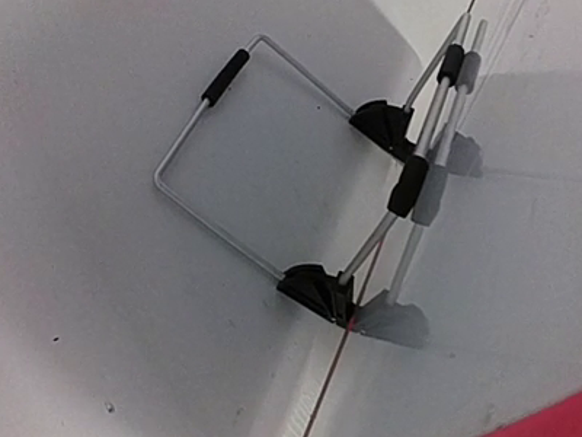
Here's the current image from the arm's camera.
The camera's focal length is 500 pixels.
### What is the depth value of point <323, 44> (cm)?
About 40.5 cm from the camera.

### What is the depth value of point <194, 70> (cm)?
About 32.8 cm from the camera.

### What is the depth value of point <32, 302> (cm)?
About 22.5 cm from the camera.

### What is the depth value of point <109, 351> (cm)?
About 23.6 cm from the camera.

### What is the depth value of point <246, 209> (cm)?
About 30.9 cm from the camera.

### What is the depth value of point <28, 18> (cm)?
About 27.6 cm from the camera.

